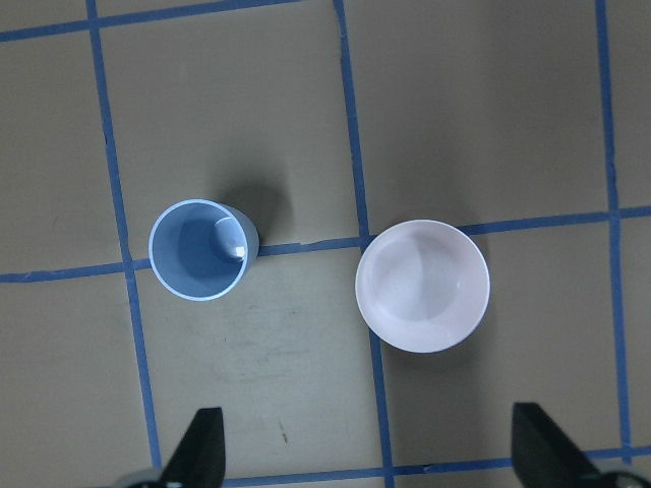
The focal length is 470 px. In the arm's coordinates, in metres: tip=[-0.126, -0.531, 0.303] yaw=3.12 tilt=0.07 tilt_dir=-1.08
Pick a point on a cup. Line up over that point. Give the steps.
Cup: at (204, 243)
Where the gripper would land: (355, 293)
Gap right in the image ≈ -0.147 m
Gap up in the image ≈ 0.048 m
Image right, in the arm's axes = (cos(yaw), sin(yaw)) = (cos(3.12), sin(3.12)) = (-1.000, 0.022)
Image up, in the arm's axes = (-sin(yaw), cos(yaw)) = (-0.022, -1.000)
Move = gap right * image right + gap up * image up = -0.147 * (-1.000, 0.022) + 0.048 * (-0.022, -1.000) = (0.146, -0.051) m
Goal = tip + move = (-0.126, -0.531) + (0.146, -0.051) = (0.020, -0.582) m
Length of the move = sqrt(0.146^2 + (-0.051)^2) = 0.155 m
Lined up already (within 0.02 m)? 0.155 >= 0.02, so no
